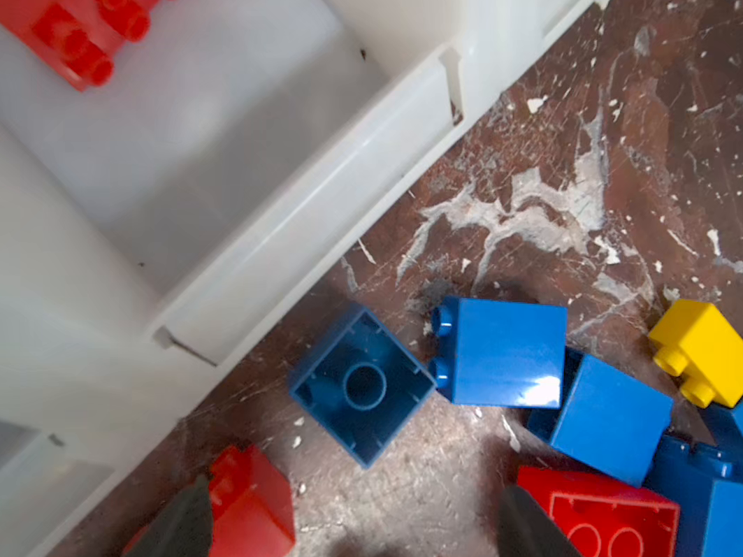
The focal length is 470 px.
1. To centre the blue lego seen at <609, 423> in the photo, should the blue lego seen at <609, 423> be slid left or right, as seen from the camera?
left
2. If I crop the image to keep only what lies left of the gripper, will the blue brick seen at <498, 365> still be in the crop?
no
